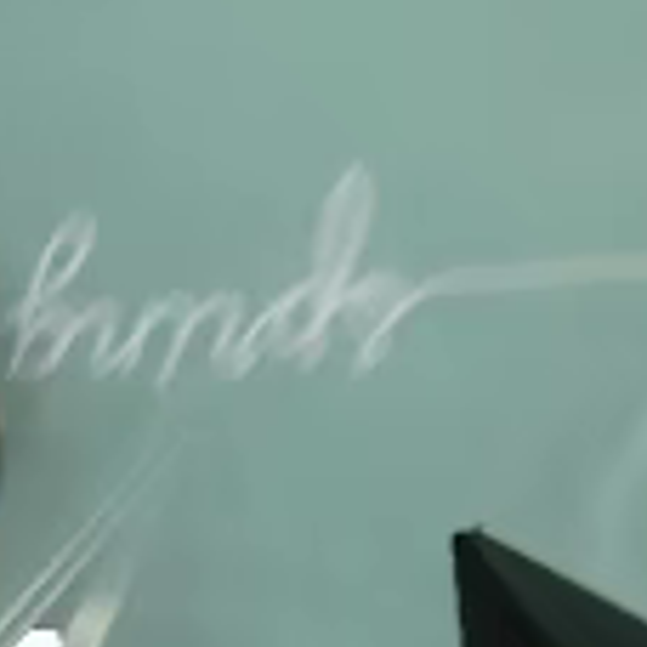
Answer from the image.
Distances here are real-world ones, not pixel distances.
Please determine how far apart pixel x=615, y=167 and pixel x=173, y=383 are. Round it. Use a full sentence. The vector from pixel x=615, y=167 to pixel x=173, y=383 has a length of 0.12m.
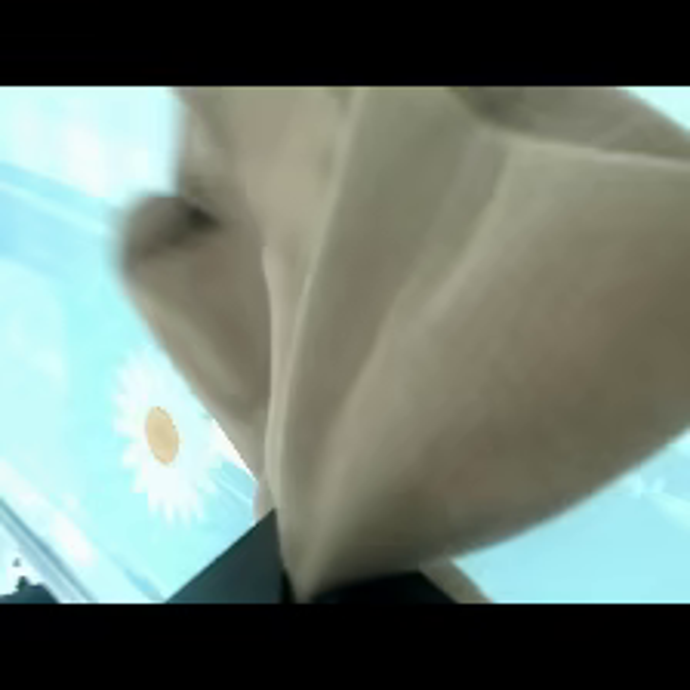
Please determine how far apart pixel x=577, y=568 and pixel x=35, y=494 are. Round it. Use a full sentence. The vector from pixel x=577, y=568 to pixel x=35, y=494 has a length of 0.54m.
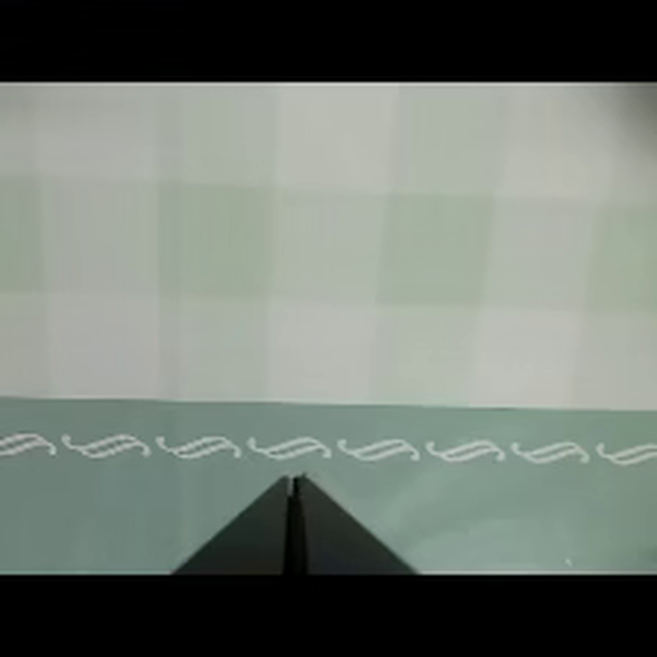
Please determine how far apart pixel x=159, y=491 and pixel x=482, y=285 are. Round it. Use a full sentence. The vector from pixel x=159, y=491 to pixel x=482, y=285 has a length of 0.16m.
